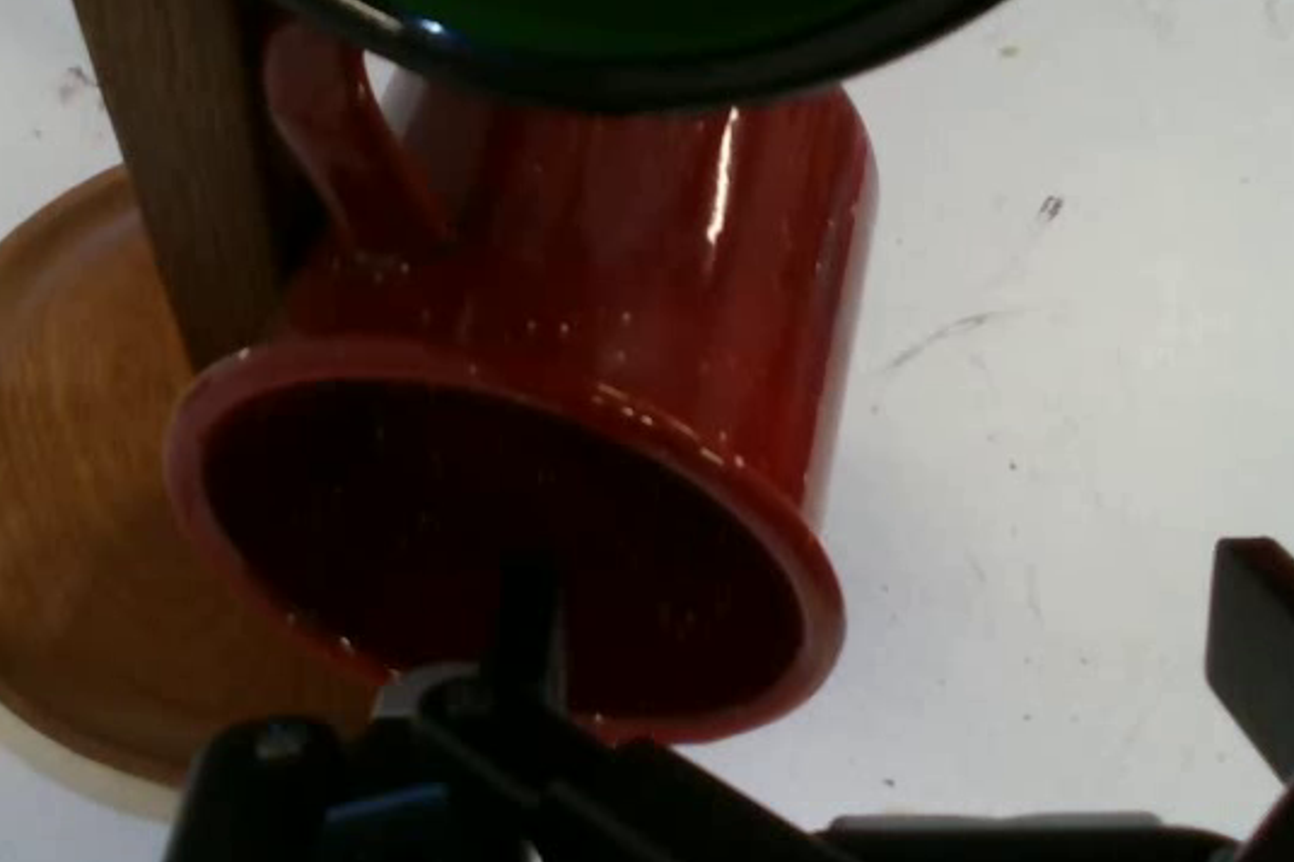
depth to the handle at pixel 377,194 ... 189 millimetres
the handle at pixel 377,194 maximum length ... 34 millimetres
